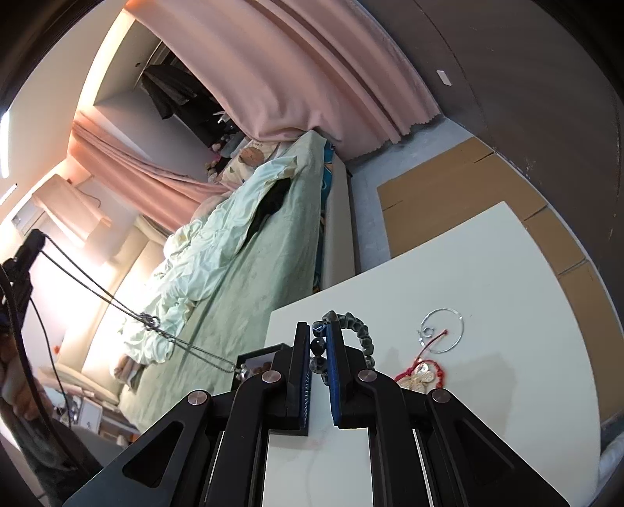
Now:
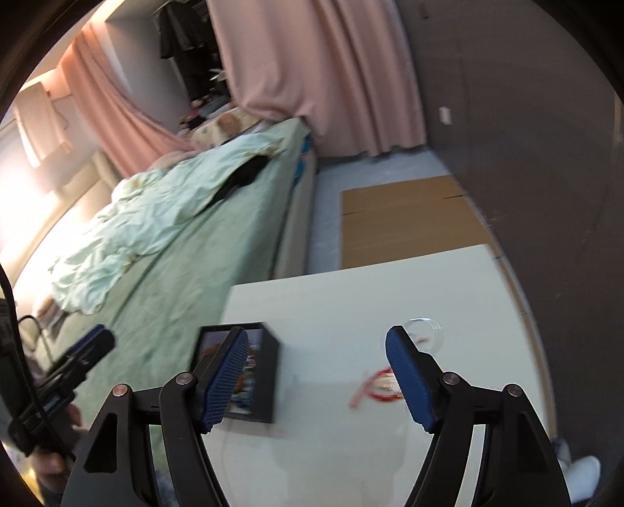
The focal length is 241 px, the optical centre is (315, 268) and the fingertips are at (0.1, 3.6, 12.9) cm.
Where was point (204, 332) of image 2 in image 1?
[244, 360]
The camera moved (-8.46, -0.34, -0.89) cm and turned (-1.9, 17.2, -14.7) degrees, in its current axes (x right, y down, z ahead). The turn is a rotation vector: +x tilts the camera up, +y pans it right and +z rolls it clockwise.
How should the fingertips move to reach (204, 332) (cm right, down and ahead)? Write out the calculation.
Same point in image 1: (244, 360)
Lens distortion: large, but it mostly cancels out here
With the camera's turn undone = (244, 360) rotated by (1.9, -17.2, 14.7) degrees = (132, 331)
Parallax in x = 132 − 204 = -72 px
Pixels from centre = 132 − 315 = -183 px
Depth = (focal length × move right − pixels from centre × move ahead) ÷ parallax = (241 × (-8.46) − (-183) × (-0.89)) ÷ (-72) = (-2038.86 − 162.87) ÷ (-72) = -2201.73 ÷ (-72) = 30.6 cm
Right of the camera ≈ -15.6 cm
Down from the camera ≈ 9.0 cm
From the fingertips = (right, down, depth) − fingertips = (-15.6, 9.0, 30.6) − (0.1, 3.6, 12.9) = (-15.7, 5.4, 17.7) cm
Between the fingers? no
